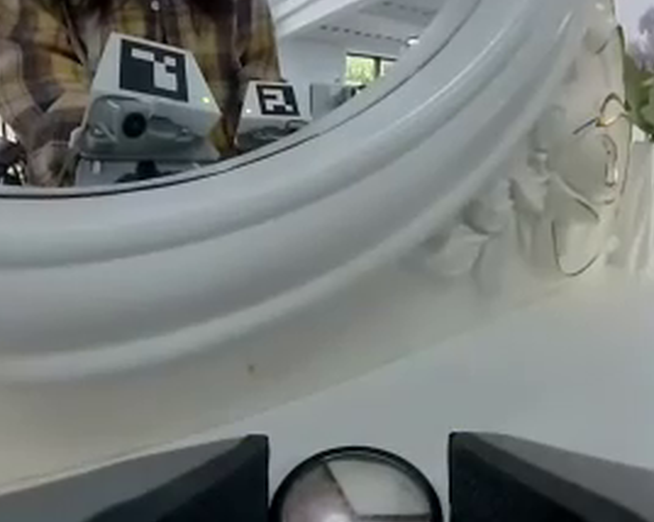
[request] Of point (625, 506) and point (652, 98), is the latter farther from the camera? Reply YES or NO.
[reply] YES
[request] distance from camera to point (40, 315)?
[reply] 0.084 metres
[request] Judging from the image, how far is point (374, 464) from point (181, 262)?
[reply] 0.085 metres
[request] Estimate the real-world distance between point (625, 506) and point (652, 98).
[reply] 0.331 metres
[request] Going by depth from the camera, is point (242, 352) the nearer one relative to point (181, 262)? Reply YES or NO.
[reply] NO
